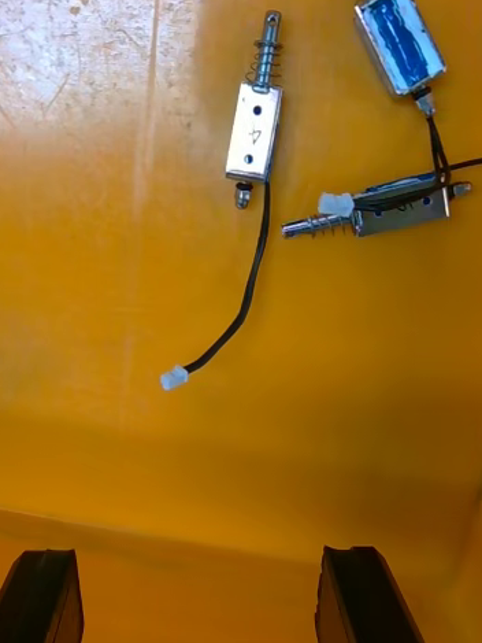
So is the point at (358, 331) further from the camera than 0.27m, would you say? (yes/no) no
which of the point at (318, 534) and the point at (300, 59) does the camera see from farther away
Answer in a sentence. Of the point at (318, 534) and the point at (300, 59), the camera is farther from the point at (318, 534).
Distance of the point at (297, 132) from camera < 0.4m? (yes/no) yes
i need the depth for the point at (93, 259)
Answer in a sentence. Judging by eye, the point at (93, 259) is 0.202m from the camera.
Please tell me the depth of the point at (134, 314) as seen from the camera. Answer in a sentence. Looking through the camera, the point at (134, 314) is about 0.209m away.
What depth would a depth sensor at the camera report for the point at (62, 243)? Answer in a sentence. The distance between the camera and the point at (62, 243) comes out to 0.200m.
